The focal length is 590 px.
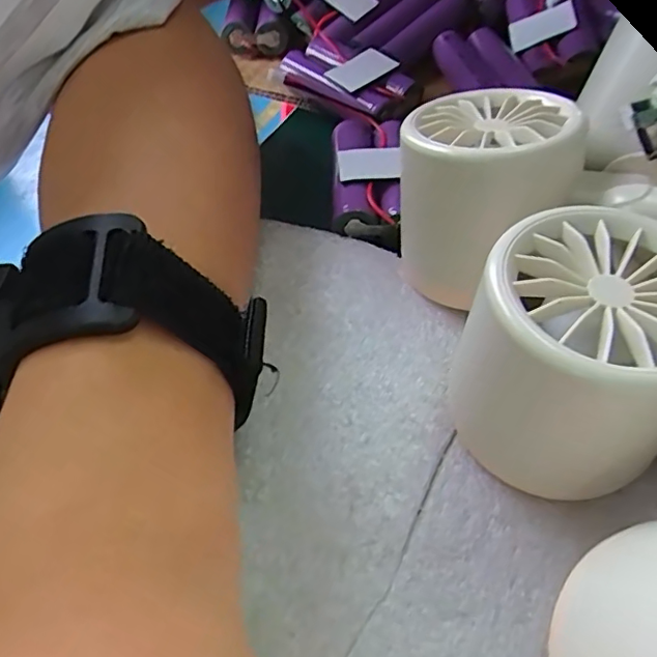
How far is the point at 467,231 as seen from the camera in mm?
194

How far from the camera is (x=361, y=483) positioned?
158 mm

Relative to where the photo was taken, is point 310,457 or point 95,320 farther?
point 310,457

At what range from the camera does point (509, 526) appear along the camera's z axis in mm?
150

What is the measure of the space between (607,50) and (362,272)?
0.454ft

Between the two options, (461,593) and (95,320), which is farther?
(461,593)

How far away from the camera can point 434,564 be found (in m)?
0.14

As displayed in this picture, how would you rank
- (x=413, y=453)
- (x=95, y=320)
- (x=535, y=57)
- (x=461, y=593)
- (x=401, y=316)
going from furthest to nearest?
(x=535, y=57) → (x=401, y=316) → (x=413, y=453) → (x=461, y=593) → (x=95, y=320)

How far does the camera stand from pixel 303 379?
18.1 cm

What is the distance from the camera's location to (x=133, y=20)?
198 millimetres

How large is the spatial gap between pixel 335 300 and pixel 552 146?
81 millimetres

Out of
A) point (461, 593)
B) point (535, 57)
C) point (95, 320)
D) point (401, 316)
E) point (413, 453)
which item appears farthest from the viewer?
point (535, 57)

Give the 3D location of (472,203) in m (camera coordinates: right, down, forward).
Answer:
(0.044, -0.038, 0.180)

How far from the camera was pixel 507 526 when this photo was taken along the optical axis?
0.493ft

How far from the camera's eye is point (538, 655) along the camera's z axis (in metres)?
0.13

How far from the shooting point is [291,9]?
30.0 centimetres

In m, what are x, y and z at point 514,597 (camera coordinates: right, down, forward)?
(0.044, 0.064, 0.140)

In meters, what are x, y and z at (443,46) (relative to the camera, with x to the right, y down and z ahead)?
(0.058, -0.144, 0.301)

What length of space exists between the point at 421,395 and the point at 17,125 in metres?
0.17

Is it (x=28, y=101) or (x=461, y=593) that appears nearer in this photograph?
(x=461, y=593)

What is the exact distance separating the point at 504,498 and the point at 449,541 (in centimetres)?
1.9

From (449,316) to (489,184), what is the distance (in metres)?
0.05
